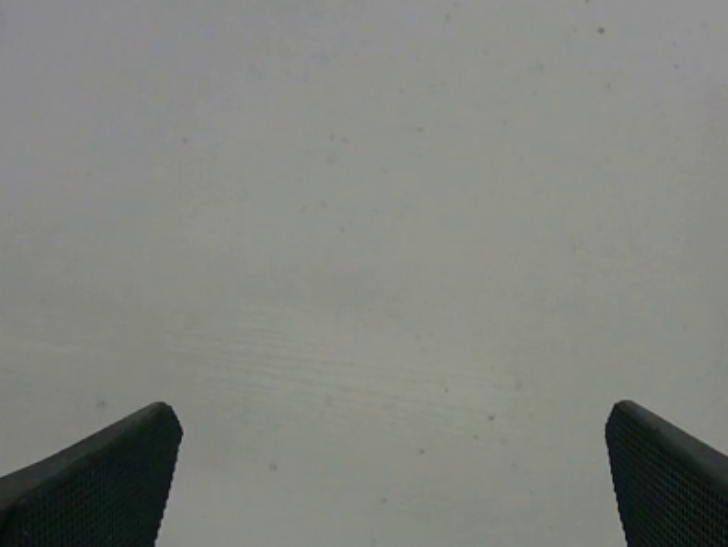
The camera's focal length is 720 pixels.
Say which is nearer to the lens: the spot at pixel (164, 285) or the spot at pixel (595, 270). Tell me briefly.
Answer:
That's the spot at pixel (164, 285).
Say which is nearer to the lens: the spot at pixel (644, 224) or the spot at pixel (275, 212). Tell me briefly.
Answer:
That's the spot at pixel (275, 212).
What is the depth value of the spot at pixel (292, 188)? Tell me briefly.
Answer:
Roughly 0.431 m.
